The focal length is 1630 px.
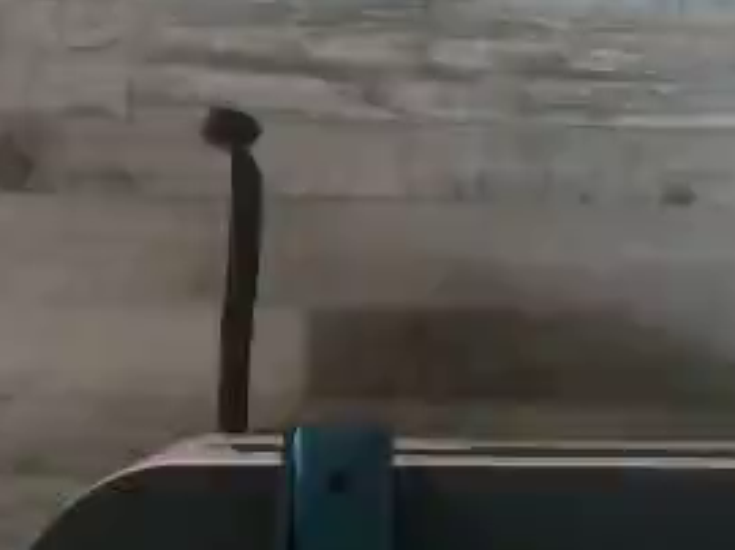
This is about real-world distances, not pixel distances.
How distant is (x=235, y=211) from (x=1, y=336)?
0.160 m

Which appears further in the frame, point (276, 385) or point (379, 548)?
point (276, 385)

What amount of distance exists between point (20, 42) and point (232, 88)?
5.18 inches

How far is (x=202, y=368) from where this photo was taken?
1007 millimetres

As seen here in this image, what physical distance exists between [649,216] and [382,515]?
1.286 ft

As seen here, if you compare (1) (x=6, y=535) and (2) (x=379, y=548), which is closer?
(2) (x=379, y=548)

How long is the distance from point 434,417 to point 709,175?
0.723 ft

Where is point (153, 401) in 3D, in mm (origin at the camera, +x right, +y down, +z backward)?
(-128, 76, -1011)

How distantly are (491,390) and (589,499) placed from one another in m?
0.328

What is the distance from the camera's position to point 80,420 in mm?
1016

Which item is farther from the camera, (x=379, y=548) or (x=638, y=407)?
(x=638, y=407)

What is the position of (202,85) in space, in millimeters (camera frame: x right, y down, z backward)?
(-99, -115, -1002)

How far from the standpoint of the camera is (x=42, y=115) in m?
1.014

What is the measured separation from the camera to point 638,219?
0.972 meters

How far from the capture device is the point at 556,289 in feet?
3.212

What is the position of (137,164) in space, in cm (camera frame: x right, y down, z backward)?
(-13.9, -6.7, -100.8)

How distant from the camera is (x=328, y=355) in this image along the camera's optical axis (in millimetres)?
997

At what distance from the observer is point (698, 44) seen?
3.167ft

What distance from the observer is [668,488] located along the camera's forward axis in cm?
65.4

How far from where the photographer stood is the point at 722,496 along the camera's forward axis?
0.651m

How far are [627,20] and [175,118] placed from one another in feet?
0.917
